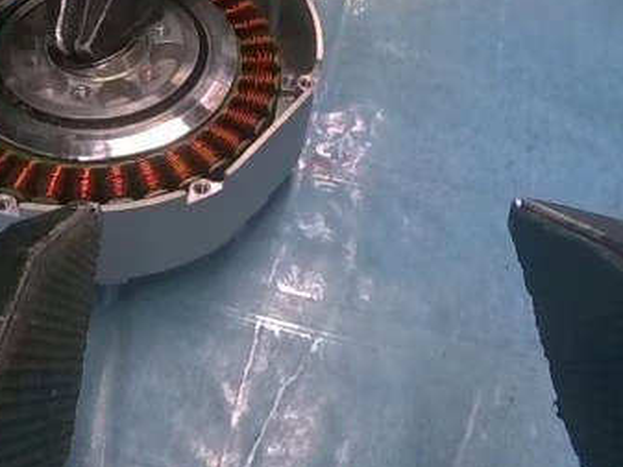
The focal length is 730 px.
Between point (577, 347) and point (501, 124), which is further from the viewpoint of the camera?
point (501, 124)

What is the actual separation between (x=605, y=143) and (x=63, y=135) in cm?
13.0

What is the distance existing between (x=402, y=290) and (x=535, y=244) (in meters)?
0.055

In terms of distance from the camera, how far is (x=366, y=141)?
17.4 cm

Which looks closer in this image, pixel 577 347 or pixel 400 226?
pixel 577 347

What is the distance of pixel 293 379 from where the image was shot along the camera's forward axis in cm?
13.9

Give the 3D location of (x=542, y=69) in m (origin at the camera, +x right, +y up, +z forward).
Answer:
(0.061, 0.044, 0.196)

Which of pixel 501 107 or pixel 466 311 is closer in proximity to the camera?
pixel 466 311

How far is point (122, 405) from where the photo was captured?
13.1 cm

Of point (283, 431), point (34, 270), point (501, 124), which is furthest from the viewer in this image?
point (501, 124)

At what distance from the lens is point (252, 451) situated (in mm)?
131

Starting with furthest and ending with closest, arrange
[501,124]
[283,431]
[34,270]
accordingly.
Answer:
[501,124] → [283,431] → [34,270]

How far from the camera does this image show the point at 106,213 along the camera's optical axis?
12.1cm

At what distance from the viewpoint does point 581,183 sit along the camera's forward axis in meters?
0.176

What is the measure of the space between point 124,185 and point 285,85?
39 millimetres

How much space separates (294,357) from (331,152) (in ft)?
0.171

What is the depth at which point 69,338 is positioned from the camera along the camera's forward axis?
0.088m

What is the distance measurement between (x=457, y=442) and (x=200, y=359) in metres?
0.049

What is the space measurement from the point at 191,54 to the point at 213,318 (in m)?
0.053

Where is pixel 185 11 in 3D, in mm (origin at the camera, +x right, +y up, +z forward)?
(-26, 47, 147)

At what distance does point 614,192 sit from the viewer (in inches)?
6.94

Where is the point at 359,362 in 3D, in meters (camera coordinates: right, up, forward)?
(0.009, -0.024, 0.143)

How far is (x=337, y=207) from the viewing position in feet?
0.532
